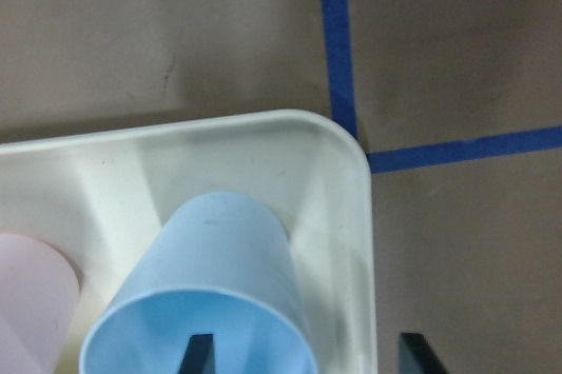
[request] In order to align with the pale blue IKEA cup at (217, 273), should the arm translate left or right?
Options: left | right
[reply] left
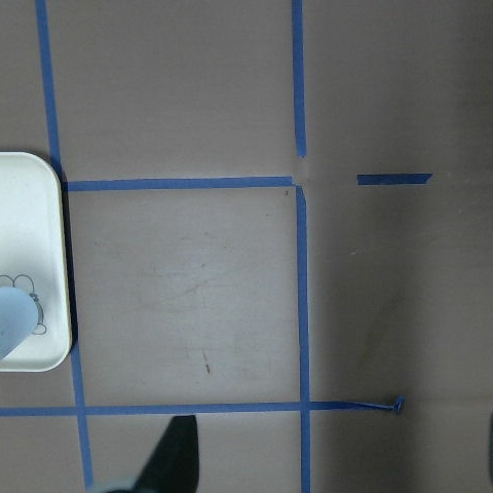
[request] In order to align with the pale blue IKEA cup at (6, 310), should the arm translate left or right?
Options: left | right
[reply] left
